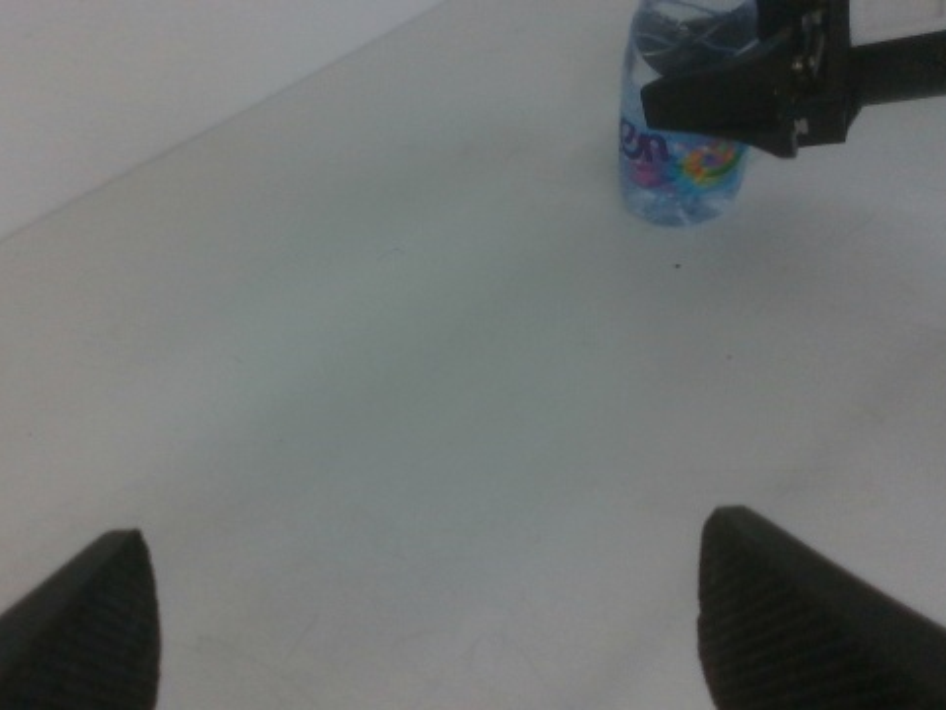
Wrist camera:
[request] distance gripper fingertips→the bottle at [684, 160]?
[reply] 37.3cm
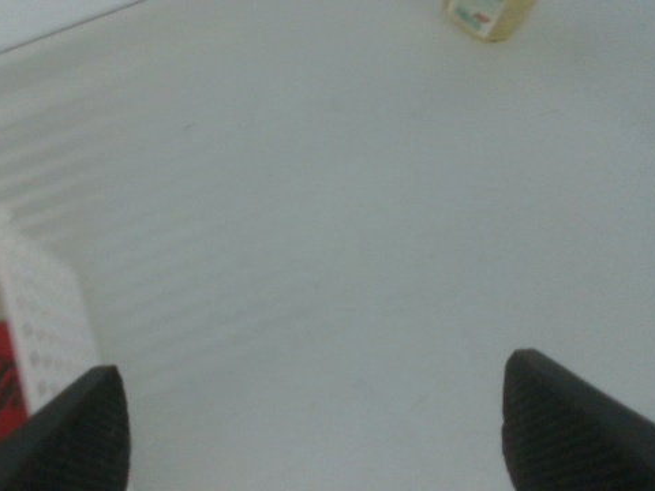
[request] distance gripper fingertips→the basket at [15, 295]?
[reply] 24.6cm
